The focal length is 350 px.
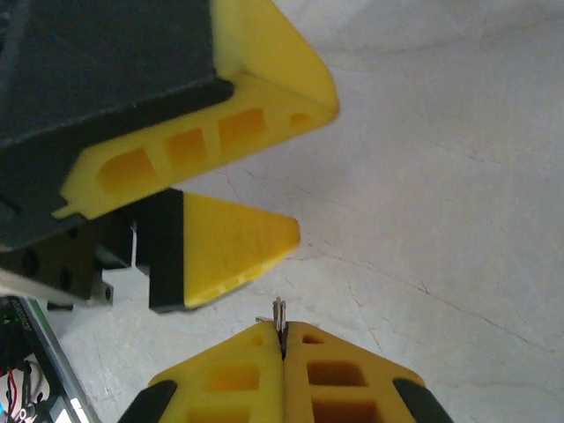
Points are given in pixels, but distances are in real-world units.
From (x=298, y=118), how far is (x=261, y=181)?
188 mm

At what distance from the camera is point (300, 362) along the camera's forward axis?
0.228 feet

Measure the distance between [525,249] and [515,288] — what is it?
0.068 feet

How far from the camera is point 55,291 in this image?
9.3 cm

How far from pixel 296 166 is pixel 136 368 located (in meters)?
0.210

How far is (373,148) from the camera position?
223 mm

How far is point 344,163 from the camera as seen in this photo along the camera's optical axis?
230mm

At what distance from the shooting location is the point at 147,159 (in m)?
0.065

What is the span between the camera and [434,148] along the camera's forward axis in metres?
0.205

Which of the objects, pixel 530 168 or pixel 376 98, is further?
pixel 376 98

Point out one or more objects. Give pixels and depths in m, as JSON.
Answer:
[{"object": "key", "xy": [279, 308], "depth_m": 0.089}]

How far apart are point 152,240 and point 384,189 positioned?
0.455 ft

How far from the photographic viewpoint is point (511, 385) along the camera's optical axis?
0.554ft

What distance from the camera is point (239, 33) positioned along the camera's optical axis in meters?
0.055

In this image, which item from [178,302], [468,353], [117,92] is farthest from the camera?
[468,353]

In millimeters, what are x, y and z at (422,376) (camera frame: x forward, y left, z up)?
(187, -79, -89)

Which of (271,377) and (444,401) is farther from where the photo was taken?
(444,401)

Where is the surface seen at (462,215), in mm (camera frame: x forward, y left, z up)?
(192, -103, -2)
